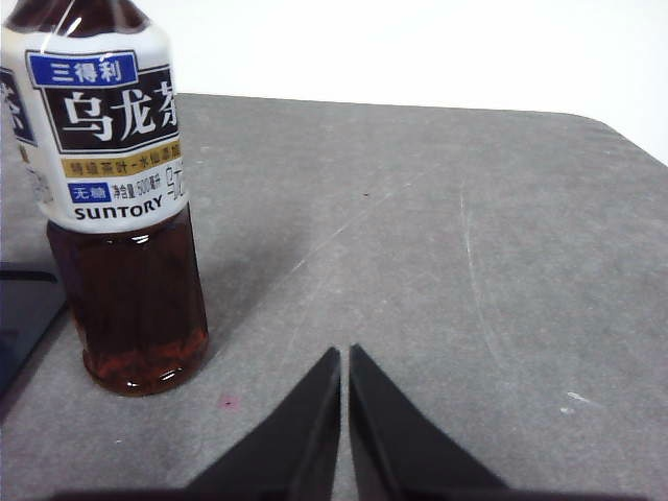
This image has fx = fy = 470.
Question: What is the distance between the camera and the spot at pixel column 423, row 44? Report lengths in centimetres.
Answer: The range from the camera to the spot at pixel column 423, row 44 is 63.9 centimetres.

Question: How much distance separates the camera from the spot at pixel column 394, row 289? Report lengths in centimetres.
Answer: The range from the camera to the spot at pixel column 394, row 289 is 32.6 centimetres.

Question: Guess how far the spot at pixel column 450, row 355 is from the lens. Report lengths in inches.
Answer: The z-distance from the camera to the spot at pixel column 450, row 355 is 10.9 inches.

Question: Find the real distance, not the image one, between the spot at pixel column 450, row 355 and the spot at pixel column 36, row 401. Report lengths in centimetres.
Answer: The real-world distance between the spot at pixel column 450, row 355 and the spot at pixel column 36, row 401 is approximately 22.0 centimetres.

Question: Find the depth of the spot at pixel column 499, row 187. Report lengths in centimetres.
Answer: Along the camera's viewing axis, the spot at pixel column 499, row 187 is 47.6 centimetres out.

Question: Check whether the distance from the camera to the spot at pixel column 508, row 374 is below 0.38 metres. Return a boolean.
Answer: True

